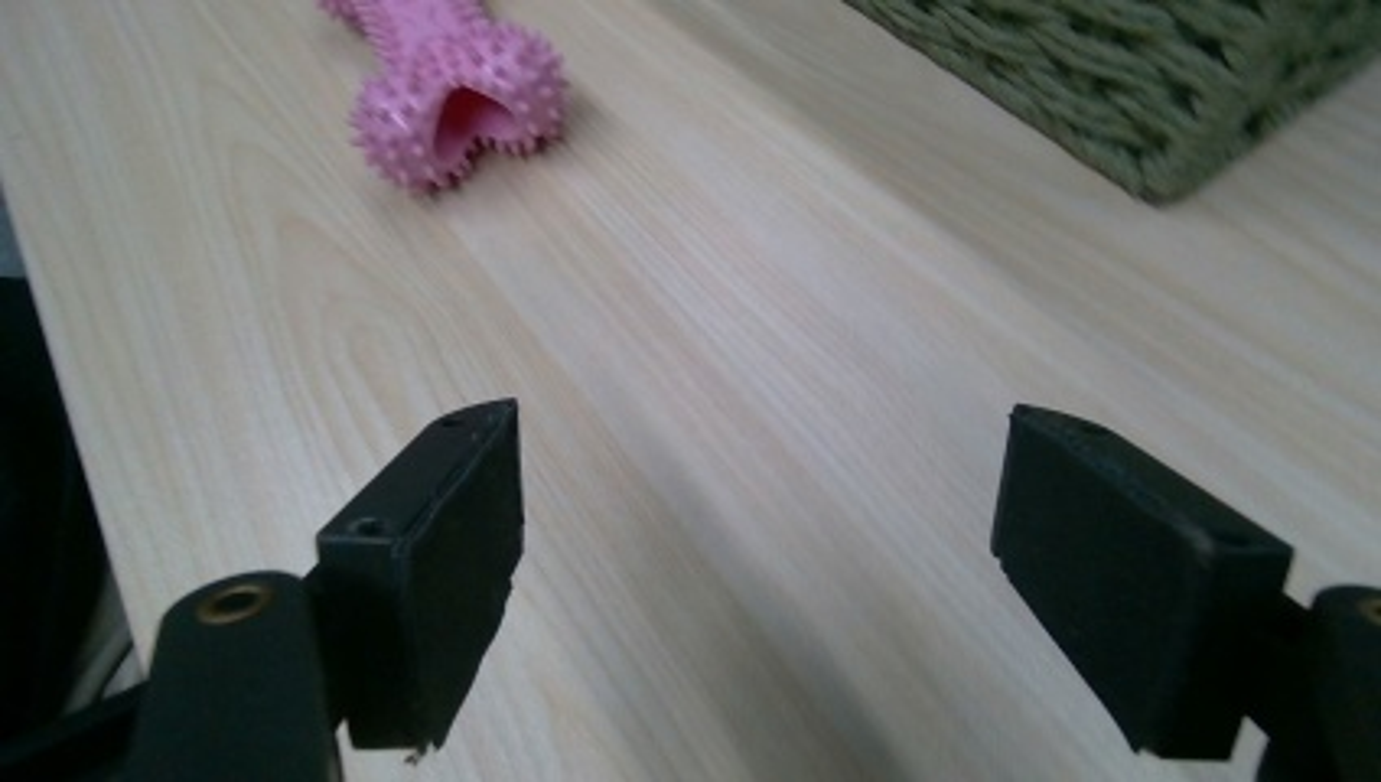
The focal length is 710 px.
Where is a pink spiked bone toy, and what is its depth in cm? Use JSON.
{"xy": [467, 89], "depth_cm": 18.9}
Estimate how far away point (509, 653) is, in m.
0.139
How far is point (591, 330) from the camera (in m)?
0.172
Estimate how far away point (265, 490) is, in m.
0.163
